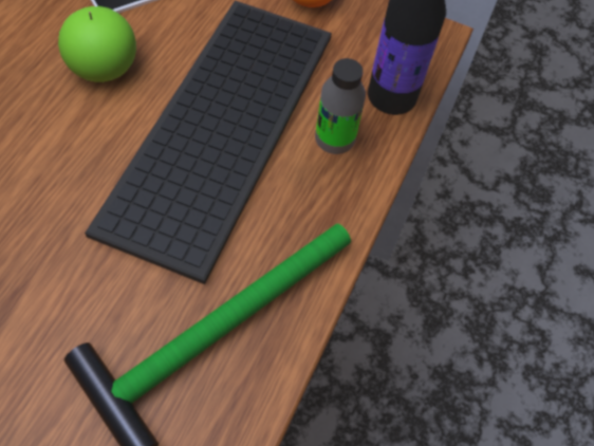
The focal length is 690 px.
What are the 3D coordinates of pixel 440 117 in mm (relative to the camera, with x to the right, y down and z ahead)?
(260, -191, 1238)

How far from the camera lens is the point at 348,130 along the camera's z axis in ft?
2.377

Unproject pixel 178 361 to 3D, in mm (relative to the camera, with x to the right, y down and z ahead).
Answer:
(-105, 123, 618)

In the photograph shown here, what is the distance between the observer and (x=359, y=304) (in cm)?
169.3

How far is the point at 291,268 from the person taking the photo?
66.3 centimetres

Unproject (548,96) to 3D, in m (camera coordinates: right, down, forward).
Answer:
(0.758, -0.381, 2.053)

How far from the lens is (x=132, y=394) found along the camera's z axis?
0.601 m

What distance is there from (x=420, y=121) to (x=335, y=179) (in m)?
0.131

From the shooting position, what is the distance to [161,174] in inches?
28.10

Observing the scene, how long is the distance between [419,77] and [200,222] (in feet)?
0.930

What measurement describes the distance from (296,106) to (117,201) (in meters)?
0.233

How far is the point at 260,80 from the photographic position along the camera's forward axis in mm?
782

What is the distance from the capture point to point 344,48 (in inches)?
32.98

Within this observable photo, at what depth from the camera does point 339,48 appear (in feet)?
2.747

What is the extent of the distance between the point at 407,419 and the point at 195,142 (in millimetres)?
1046

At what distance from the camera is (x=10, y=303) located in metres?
0.655

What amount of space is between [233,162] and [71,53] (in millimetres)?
210
